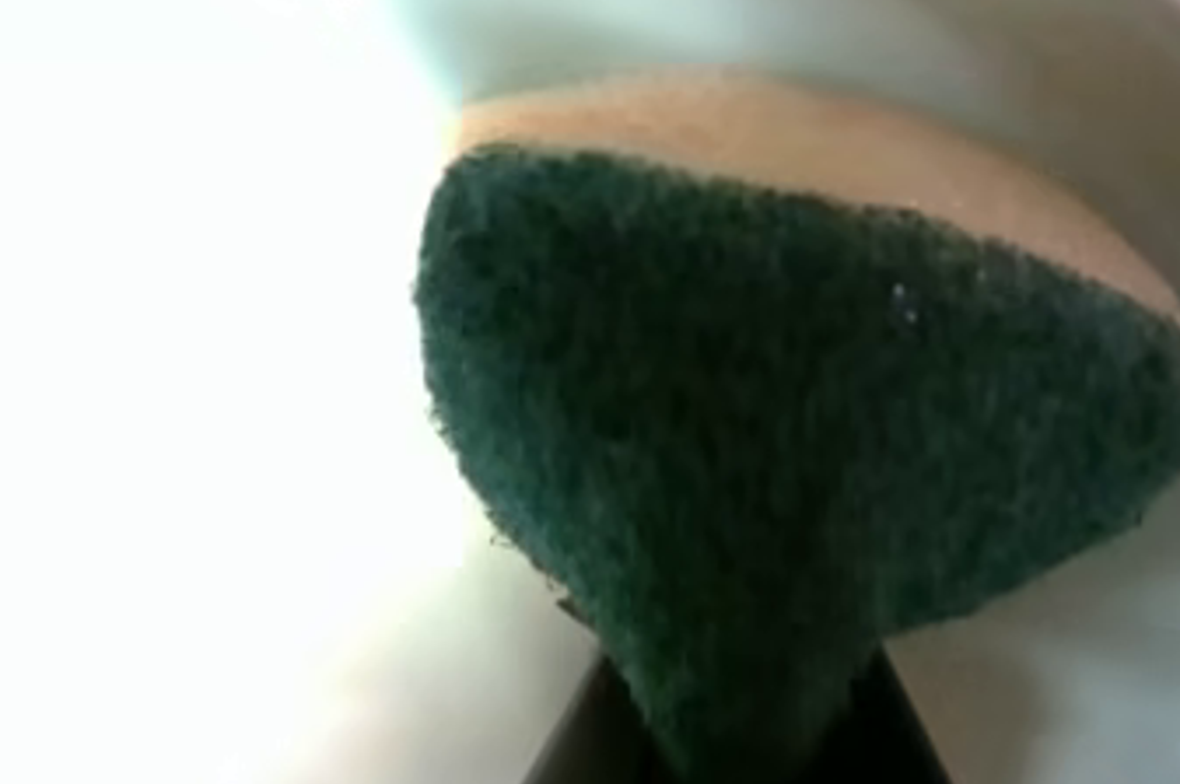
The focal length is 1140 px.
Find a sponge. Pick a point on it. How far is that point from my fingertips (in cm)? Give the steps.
Where the fingertips would meet: at (735, 650), depth ≈ 9.5 cm
Sponge: at (807, 414), depth ≈ 6.9 cm
Forward = object depth − fingertip depth = 6.9 − 9.5 = -2.6 cm
Right of the fingertips ≈ 0.5 cm
Down from the fingertips ≈ -2.4 cm
Distance = √(forward² + right² + down²) = √((-2.6)² + 0.5² + (-2.4)²) = 3.6 cm
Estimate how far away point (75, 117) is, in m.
0.070
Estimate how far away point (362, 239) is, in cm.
8.0
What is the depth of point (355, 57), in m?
0.076
